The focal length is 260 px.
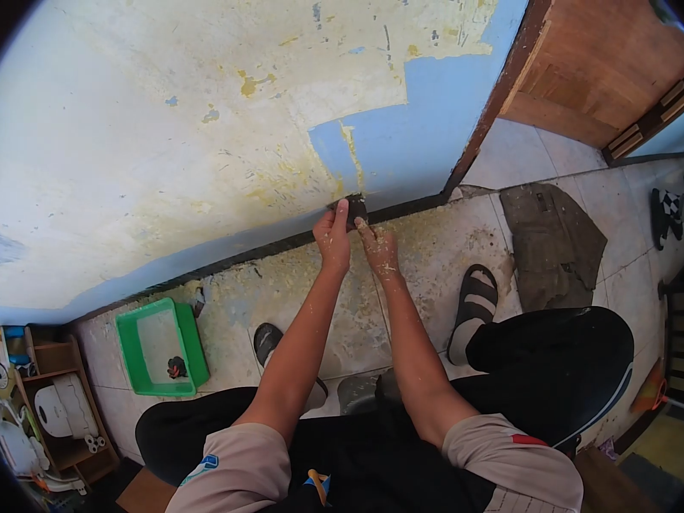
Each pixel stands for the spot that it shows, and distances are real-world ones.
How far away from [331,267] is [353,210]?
11.8 cm

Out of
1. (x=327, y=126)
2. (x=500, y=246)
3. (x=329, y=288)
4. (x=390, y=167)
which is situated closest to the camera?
(x=327, y=126)

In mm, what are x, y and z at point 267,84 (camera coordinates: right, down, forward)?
(-64, -145, 181)

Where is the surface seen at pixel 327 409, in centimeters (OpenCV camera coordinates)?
(-4.7, 44.3, 67.2)

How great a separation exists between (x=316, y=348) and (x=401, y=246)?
1.275ft

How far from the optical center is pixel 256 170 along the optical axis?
1.026 ft

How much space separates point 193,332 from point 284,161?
2.208 feet

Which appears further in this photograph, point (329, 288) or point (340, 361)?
point (340, 361)

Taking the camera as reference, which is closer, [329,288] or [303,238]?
[329,288]

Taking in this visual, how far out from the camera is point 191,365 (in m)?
0.633

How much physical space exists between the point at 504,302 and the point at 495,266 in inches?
4.21

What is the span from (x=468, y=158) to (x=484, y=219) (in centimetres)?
30.3

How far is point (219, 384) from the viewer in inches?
28.87

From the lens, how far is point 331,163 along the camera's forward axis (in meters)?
0.348

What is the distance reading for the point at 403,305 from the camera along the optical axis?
0.476m

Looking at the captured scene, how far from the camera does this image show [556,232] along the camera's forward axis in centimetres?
60.6

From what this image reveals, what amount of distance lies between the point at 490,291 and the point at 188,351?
2.846 ft

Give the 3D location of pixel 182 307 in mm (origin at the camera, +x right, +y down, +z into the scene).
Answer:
(-506, 160, 712)

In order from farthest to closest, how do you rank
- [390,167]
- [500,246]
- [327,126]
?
[500,246] → [390,167] → [327,126]

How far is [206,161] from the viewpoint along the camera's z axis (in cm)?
25.8

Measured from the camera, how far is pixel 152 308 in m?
0.665

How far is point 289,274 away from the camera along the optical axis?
73.6 centimetres

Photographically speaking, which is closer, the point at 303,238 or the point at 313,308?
the point at 313,308
